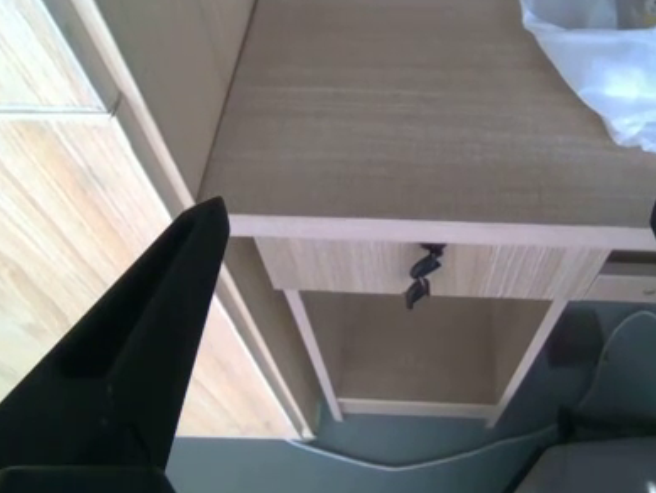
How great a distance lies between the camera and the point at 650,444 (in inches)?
35.99

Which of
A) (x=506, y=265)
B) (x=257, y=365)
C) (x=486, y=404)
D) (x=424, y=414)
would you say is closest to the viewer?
(x=506, y=265)

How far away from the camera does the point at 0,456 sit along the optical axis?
0.077 metres

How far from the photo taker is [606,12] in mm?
443

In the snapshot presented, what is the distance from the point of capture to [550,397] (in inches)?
38.86

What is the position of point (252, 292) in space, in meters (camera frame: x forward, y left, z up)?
(0.548, 0.070, -0.045)

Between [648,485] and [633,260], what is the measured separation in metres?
0.615

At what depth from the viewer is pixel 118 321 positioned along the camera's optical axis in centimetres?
9.7

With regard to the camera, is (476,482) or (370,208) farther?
(476,482)

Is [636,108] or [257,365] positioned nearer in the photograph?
[636,108]

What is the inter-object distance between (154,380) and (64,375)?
0.015 m

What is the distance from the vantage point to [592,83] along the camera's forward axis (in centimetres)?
38.4

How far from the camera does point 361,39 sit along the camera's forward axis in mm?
492

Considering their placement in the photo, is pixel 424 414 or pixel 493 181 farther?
pixel 424 414

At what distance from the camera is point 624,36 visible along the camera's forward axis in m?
0.360

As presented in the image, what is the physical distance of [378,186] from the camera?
1.325ft

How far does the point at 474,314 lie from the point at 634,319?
1.145 ft

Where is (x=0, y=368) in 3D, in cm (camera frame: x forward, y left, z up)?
(71.8, 39.0, -14.7)

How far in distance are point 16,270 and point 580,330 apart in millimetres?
947

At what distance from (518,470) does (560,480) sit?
70mm

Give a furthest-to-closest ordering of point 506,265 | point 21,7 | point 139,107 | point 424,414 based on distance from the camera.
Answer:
point 424,414
point 506,265
point 139,107
point 21,7

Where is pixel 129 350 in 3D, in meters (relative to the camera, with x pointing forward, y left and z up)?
(0.092, 0.031, -0.016)

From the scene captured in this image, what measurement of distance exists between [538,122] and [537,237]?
103mm
